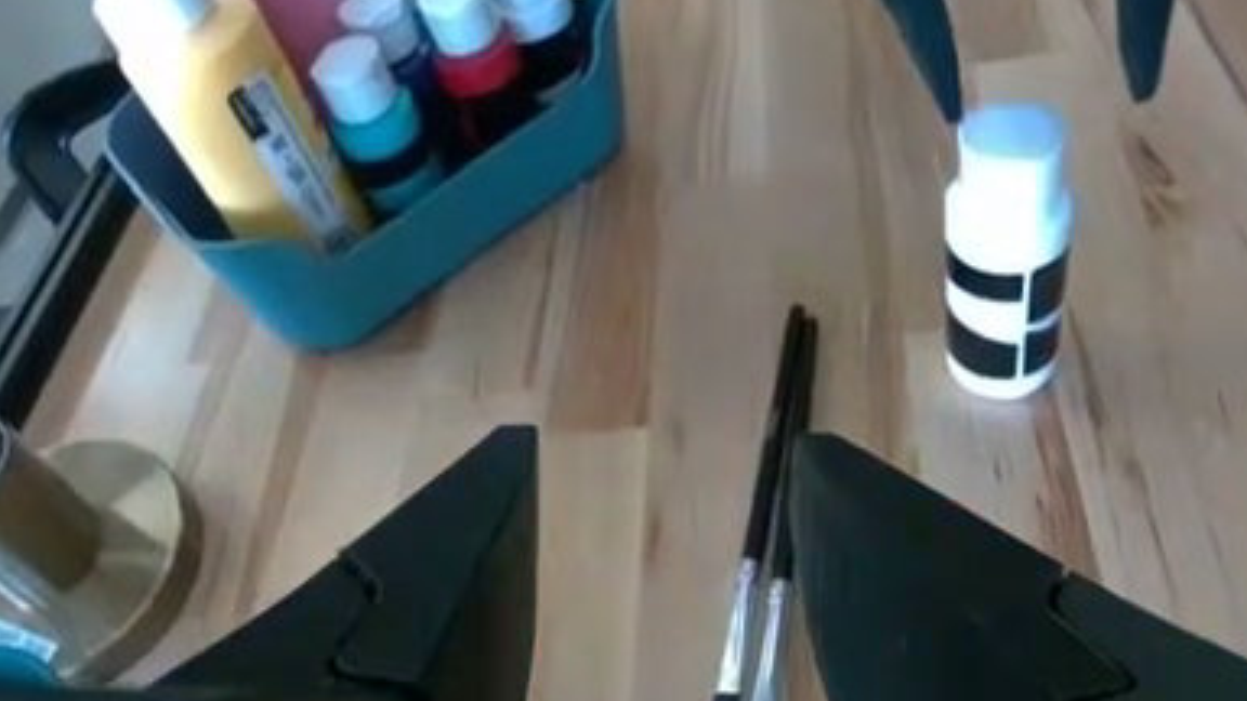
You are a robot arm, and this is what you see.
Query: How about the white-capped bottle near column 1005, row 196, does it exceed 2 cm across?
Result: Yes.
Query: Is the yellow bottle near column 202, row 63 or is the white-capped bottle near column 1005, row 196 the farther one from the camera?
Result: The yellow bottle.
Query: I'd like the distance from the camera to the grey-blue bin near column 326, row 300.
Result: 40.0 cm.
